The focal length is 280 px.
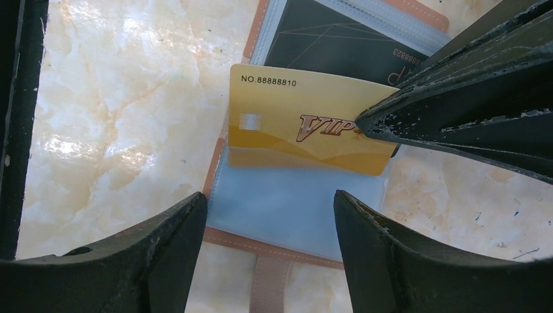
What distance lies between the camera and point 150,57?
0.134m

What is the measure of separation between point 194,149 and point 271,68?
59 mm

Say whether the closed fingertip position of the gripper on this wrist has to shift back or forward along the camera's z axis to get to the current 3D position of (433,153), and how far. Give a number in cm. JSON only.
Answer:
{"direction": "forward", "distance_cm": 3.0}

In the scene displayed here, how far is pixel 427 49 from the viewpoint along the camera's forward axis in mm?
135

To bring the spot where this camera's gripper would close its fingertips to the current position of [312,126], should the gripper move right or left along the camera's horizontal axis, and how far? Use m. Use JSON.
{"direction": "right", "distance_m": 0.021}

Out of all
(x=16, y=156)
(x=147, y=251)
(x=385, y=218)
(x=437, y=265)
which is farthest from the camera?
(x=16, y=156)

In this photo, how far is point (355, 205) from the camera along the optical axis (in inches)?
4.71

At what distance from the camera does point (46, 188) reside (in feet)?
0.448

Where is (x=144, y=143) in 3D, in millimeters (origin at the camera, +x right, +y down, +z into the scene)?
(-67, -8, 142)

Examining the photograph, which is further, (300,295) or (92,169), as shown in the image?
(300,295)

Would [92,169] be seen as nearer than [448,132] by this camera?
No

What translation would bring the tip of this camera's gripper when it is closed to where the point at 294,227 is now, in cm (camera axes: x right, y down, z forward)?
(1.4, 1.8, 1.1)

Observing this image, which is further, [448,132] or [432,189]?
[432,189]

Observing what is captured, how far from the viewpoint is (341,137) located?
0.143 meters

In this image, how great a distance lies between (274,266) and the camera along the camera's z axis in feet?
0.563

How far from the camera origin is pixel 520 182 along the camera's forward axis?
0.200m

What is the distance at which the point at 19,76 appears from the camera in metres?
0.126

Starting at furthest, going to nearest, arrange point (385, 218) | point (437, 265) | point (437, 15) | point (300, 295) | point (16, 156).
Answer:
point (300, 295) → point (437, 15) → point (16, 156) → point (385, 218) → point (437, 265)

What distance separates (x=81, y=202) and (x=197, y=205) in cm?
6.3

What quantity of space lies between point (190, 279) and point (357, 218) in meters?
0.076

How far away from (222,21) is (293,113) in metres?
0.058

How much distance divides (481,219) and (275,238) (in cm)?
15.2

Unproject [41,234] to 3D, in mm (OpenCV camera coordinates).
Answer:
(-119, 38, 141)

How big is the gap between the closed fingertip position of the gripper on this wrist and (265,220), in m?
0.017

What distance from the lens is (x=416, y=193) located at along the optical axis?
18.3cm

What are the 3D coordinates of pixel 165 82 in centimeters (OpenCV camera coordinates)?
(-5.5, -3.7, 13.8)

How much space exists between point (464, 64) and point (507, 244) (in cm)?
18.4
